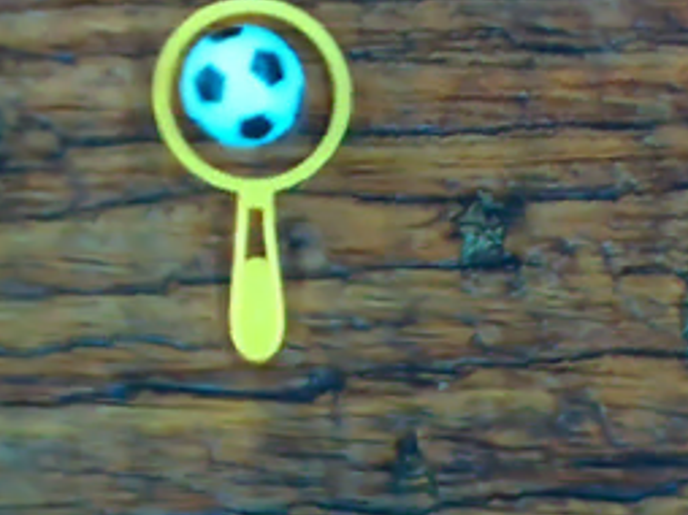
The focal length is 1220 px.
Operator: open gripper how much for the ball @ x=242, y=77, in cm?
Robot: The ball @ x=242, y=77: about 3.4 cm.
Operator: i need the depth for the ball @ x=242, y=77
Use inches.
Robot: Somewhere near 13.8 in.
